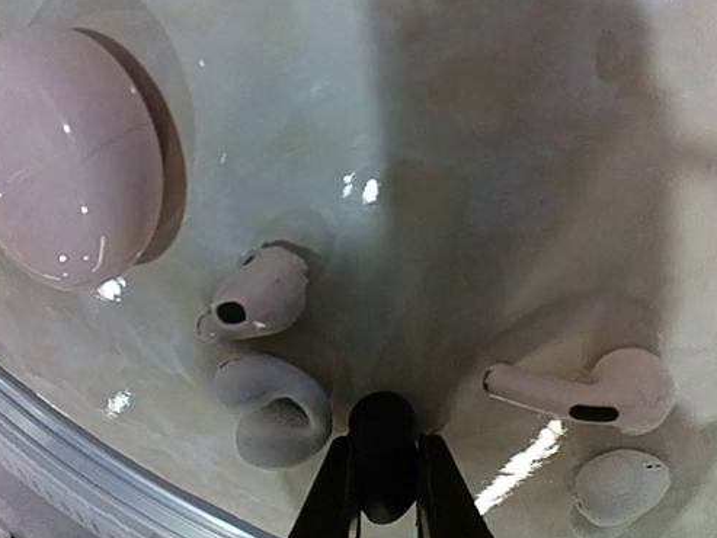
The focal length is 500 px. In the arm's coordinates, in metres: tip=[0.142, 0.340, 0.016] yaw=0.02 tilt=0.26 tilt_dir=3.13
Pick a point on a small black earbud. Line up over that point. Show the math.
Small black earbud: at (383, 444)
Going straight down, the gripper lands at: (387, 457)
Gap right in the picture ~ 0.000 m
Gap up in the picture ~ 0.009 m
Picture right, in the arm's axes = (cos(yaw), sin(yaw)) = (cos(0.02), sin(0.02)) = (1.000, 0.020)
Picture up, in the arm's axes = (-sin(yaw), cos(yaw)) = (-0.020, 1.000)
Move = gap right * picture right + gap up * picture up = 0.000 * (1.000, 0.020) + 0.009 * (-0.020, 1.000) = (0.000, 0.009) m
New position = tip + move = (0.142, 0.340) + (0.000, 0.009) = (0.142, 0.349) m
Distance to move = sqrt(0.000**2 + 0.009**2) = 0.009 m
Lined up to begin with (within 0.02 m)? 0.009 < 0.02, so yes
